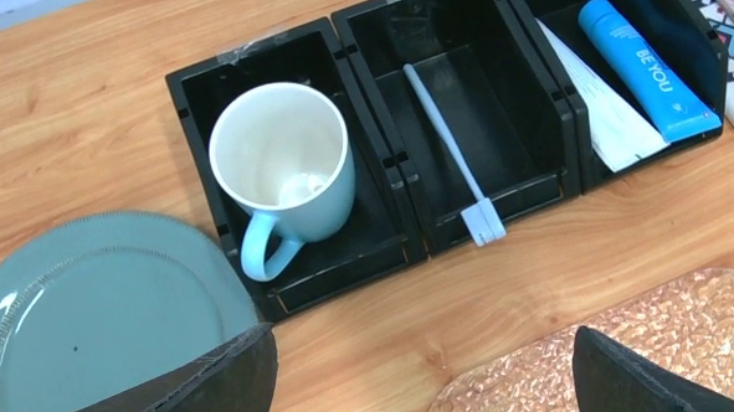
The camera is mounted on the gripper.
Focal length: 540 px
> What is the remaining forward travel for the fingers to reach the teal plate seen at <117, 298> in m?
Roughly 0.152 m ahead of the tips.
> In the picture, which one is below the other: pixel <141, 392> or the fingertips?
Pixel <141, 392> appears below the fingertips in the picture.
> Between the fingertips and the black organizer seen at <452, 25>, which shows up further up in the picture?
The black organizer seen at <452, 25> is further up in the picture.
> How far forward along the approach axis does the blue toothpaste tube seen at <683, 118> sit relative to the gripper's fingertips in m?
It's 0.245 m.
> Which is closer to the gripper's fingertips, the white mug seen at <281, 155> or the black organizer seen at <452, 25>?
The white mug — that one's closer.
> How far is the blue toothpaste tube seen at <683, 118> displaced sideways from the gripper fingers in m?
It comes to 0.183 m to the right.
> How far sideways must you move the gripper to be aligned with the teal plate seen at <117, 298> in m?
0.229 m to the left or so.
